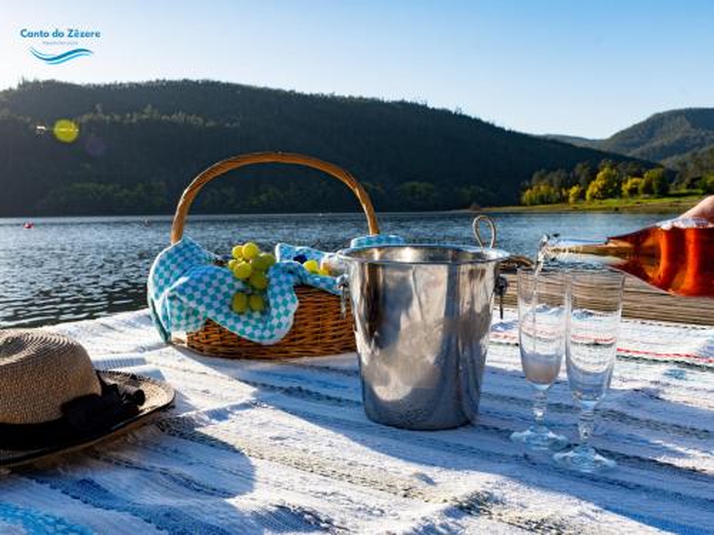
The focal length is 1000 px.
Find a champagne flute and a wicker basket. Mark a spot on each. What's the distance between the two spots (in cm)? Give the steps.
Champagne flute: pixel (591, 355), depth: about 104.3 cm
Wicker basket: pixel (312, 301), depth: about 145.7 cm
Offset in the image plane: about 31.3 cm
Depth offset = 145.7 - 104.3 = 41.4 cm
Straight-line distance = sqrt(offset in the image plane^2 + depth offset^2) = sqrt(31.3^2 + 41.4^2) = 51.9 cm
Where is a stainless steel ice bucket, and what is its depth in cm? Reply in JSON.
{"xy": [421, 330], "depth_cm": 112.2}
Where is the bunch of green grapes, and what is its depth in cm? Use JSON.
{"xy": [252, 276], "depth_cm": 145.1}
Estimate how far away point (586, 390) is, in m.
1.049
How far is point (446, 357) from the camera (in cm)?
113.0
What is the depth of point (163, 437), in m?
1.123
